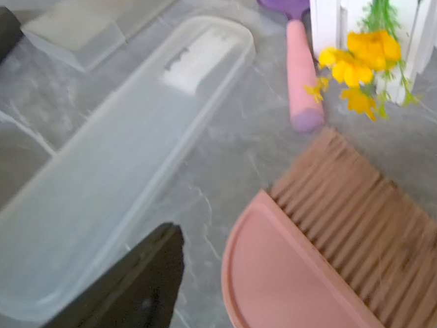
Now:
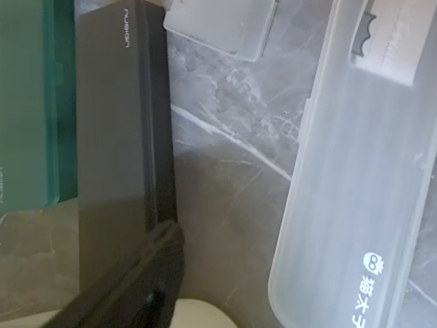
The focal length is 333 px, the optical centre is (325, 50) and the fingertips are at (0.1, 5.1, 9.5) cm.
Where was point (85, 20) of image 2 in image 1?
out of view
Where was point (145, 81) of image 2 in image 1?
out of view
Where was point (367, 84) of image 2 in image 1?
[166, 92]
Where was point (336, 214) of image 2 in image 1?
[85, 187]
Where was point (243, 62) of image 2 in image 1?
[73, 72]
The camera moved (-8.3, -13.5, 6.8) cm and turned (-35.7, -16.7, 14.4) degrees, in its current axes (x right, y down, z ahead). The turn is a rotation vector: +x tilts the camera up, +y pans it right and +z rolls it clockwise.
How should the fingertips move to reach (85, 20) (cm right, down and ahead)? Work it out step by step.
Same point in image 1: out of view, so can't triangulate
Depth by eye ≈ 26.2 cm
Right of the camera ≈ -19.0 cm
Down from the camera ≈ -2.2 cm
From the fingertips = (right, down, depth) - fingertips = (-19.0, -2.2, 26.2) - (0.1, 5.1, 9.5) = (-19.1, -7.3, 16.7) cm
Would closing now pinch that exact spot? no
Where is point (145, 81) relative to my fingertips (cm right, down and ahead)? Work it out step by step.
Same point in image 1: out of view, so can't triangulate
Depth by eye ≈ 24.6 cm
Right of the camera ≈ -13.4 cm
Down from the camera ≈ 2.1 cm
From the fingertips = (right, down, depth) - fingertips = (-13.4, 2.1, 24.6) - (0.1, 5.1, 9.5) = (-13.5, -3.0, 15.1) cm
Would closing now pinch that exact spot? no
